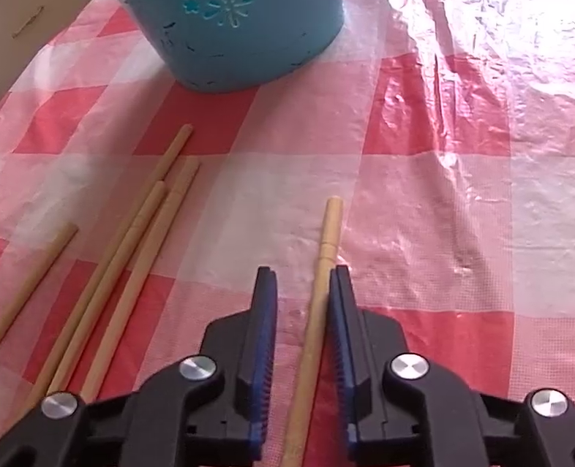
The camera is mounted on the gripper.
Operator: From point 495,406, how far is point 196,275 (inches)? Tell me briefly.
Robot: Close to 4.2 in.
Operator: I need the actual distance from point 369,442 to point 25,298, not the on-screen one. I need it in inches. Answer in a sentence.
Robot: I'd say 6.5 in.
Operator: Give me the depth of point 312,17. I need it in inches. Tell me briefly.
Robot: Maybe 7.3 in.
Operator: What is the distance between the camera and point 369,442 (inches)? Answer in a sentence.
Robot: It's about 2.8 in away.
Operator: Checking: how far is point 25,298 from my camera right now (inches)? Answer in a sentence.
Robot: I'd say 6.8 in.
Operator: Depth to point 196,275, please. I need it in inches. Answer in a sentence.
Robot: I'd estimate 6.1 in.
Operator: Point 115,427 — depth (inches)? Tell me briefly.
Robot: 3.0 in.
Operator: Estimate how far from the lens point 369,107 is. I need it in inches. Tell me briefly.
Robot: About 6.7 in from the camera.
